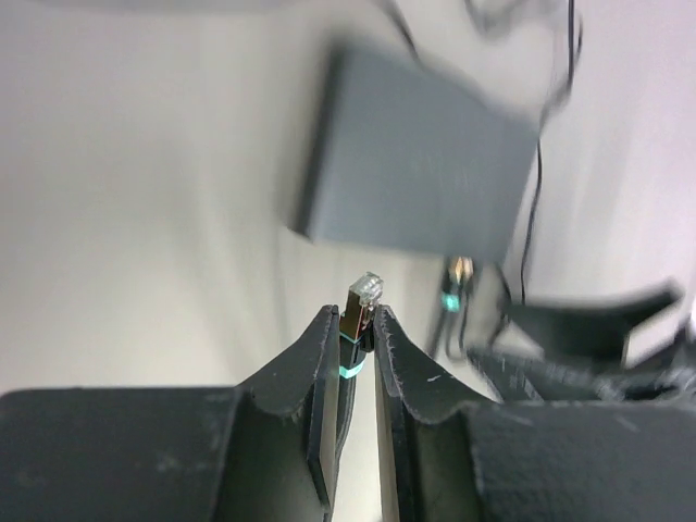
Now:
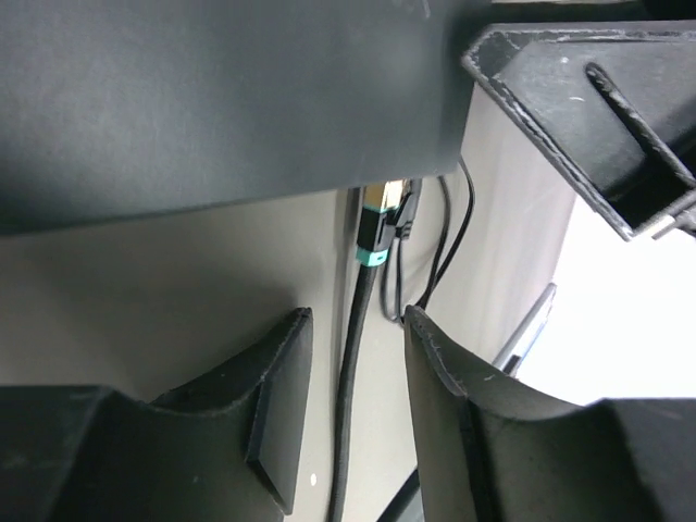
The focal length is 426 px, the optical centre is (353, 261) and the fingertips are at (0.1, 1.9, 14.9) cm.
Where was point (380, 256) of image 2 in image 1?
[454, 301]
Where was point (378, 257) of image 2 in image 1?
[453, 302]
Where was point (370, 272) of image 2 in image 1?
[447, 316]
